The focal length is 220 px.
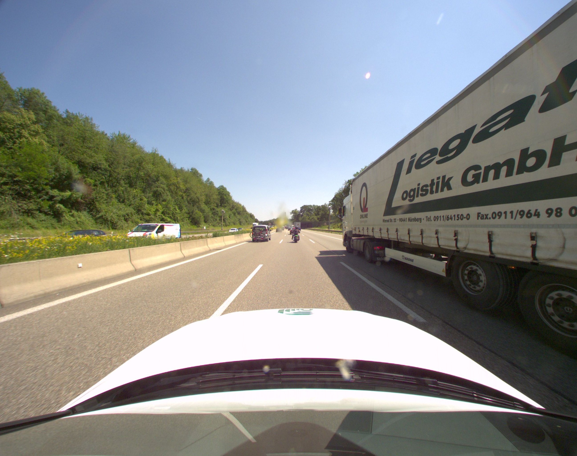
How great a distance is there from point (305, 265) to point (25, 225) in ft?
123

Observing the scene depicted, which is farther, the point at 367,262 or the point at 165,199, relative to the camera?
the point at 165,199

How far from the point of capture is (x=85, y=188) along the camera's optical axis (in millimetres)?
37089

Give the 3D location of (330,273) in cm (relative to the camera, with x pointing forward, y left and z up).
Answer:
(703, -123, -151)

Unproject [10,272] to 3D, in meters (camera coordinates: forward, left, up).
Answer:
(4.50, 5.88, -0.94)

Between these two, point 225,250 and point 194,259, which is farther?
point 225,250

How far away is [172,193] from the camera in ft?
234

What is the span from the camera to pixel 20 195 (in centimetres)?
2914

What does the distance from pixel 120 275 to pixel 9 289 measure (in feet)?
8.62

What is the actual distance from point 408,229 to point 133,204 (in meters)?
61.5

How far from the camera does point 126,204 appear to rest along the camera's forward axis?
49.3 m

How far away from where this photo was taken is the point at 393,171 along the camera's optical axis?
676 centimetres

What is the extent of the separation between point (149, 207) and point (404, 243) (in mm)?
64347

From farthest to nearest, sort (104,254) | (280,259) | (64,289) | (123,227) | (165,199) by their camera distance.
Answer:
(165,199) → (123,227) → (280,259) → (104,254) → (64,289)

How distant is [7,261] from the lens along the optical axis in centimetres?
465

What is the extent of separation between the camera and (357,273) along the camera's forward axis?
6.92m

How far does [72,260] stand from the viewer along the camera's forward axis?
580cm

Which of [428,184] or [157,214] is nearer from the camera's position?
[428,184]

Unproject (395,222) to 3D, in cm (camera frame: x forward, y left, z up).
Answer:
(664, -317, 12)

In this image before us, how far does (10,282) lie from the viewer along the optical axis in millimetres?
4479

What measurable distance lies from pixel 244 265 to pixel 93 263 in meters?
4.69

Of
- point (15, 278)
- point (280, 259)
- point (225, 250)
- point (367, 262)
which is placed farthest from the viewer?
point (225, 250)

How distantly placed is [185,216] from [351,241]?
72569 mm
